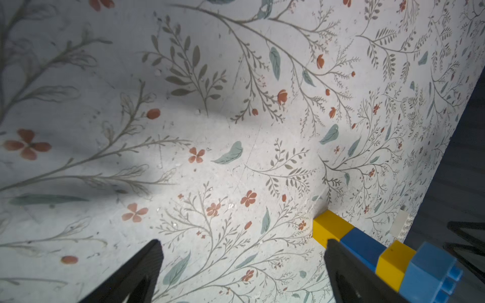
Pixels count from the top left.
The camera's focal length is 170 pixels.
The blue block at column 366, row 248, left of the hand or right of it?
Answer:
right
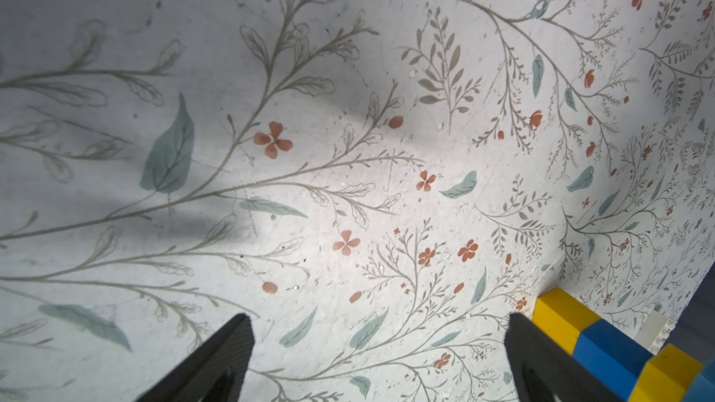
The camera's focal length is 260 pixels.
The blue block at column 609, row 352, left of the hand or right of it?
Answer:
right
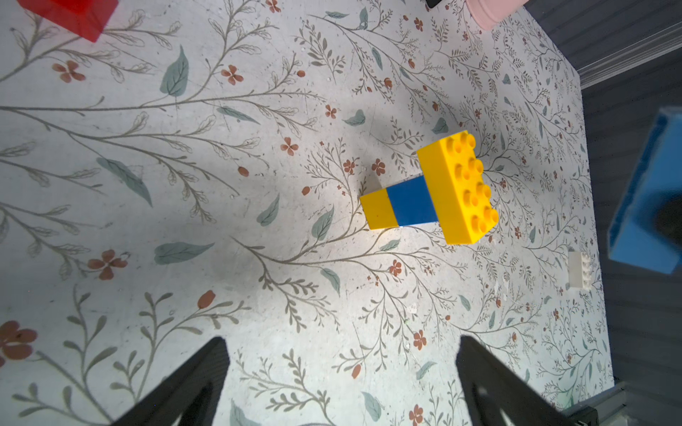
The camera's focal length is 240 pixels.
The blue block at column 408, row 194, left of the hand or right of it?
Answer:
right
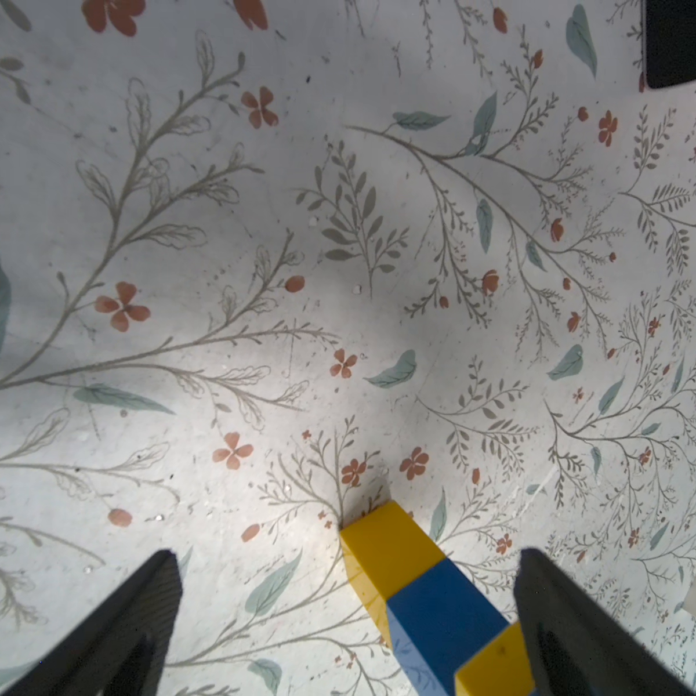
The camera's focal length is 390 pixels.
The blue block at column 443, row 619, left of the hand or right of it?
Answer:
right
